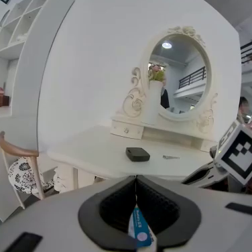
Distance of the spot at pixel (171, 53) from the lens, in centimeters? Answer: around 57.4 cm
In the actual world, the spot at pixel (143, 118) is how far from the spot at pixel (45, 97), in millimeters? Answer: around 784 mm
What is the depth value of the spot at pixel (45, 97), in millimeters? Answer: around 698 mm
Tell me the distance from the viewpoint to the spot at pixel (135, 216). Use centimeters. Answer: around 21.5 cm
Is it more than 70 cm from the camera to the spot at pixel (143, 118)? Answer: no
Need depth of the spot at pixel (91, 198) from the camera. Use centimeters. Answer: around 6.4 cm
